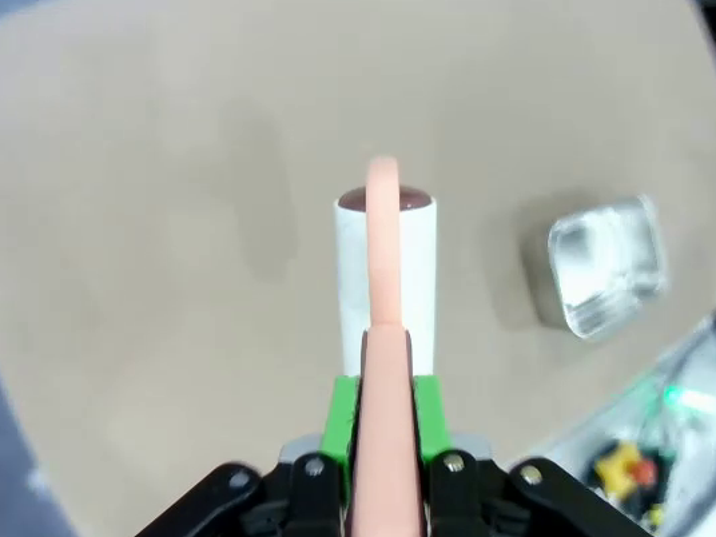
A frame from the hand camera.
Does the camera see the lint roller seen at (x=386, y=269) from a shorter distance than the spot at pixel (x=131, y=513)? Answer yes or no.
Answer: yes
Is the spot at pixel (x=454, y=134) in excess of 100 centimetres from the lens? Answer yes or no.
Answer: no
